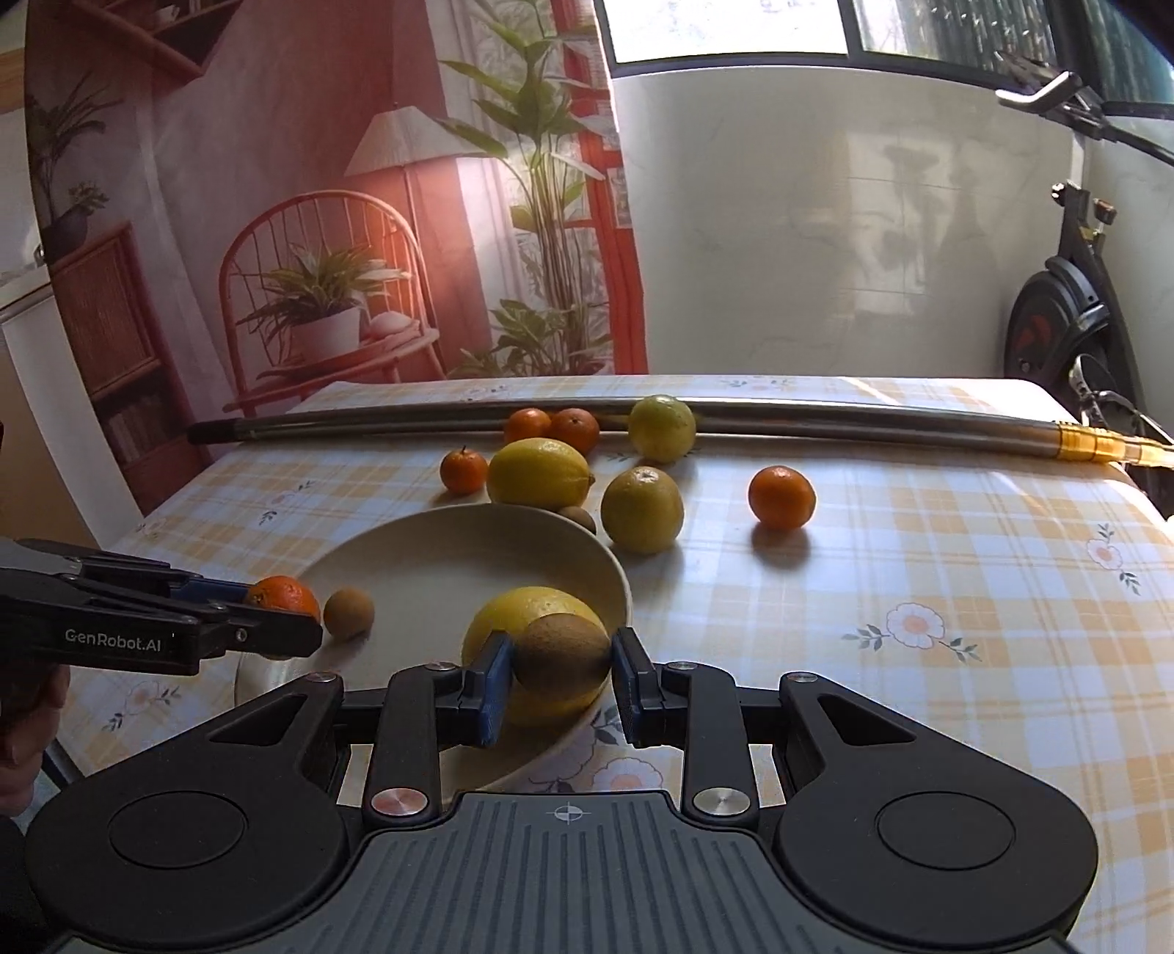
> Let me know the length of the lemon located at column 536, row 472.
I'd guess 6.3 cm.
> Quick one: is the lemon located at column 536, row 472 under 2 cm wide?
No
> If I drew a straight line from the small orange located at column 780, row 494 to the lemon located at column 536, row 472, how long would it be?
Estimated: 14.0 cm.
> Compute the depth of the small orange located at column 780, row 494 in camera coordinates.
Its depth is about 28.8 cm.
